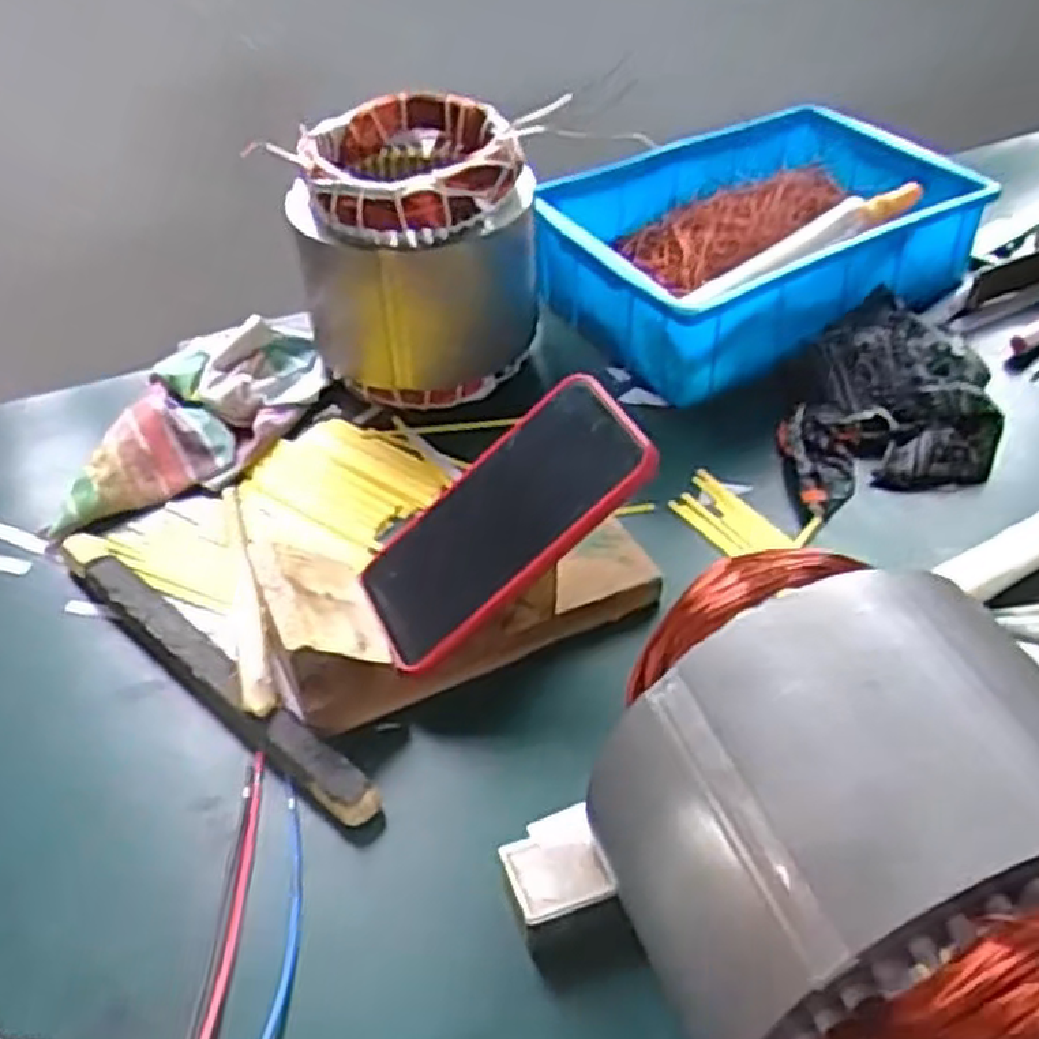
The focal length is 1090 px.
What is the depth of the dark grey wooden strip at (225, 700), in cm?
55.5
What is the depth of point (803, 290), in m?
0.777
